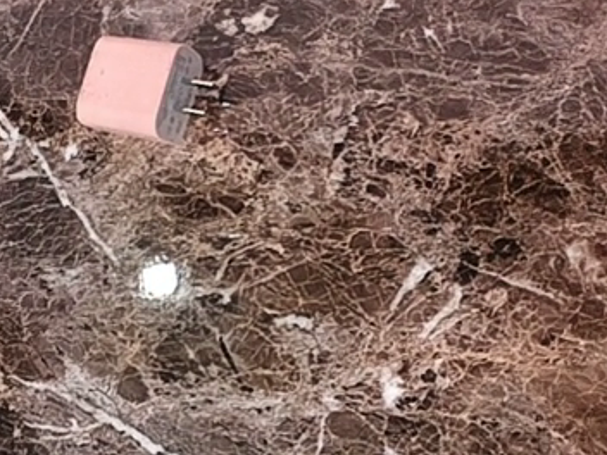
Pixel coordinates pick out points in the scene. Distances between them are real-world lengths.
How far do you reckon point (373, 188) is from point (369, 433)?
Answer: Around 96 millimetres.
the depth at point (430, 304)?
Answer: I'd say 222 millimetres.
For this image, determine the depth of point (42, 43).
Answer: Estimated at 283 millimetres.
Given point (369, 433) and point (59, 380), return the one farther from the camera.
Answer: Farther: point (59, 380)
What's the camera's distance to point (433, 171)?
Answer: It's roughly 227 millimetres from the lens.
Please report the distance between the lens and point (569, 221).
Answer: It's about 212 millimetres away.
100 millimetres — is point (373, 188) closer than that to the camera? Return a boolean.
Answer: False
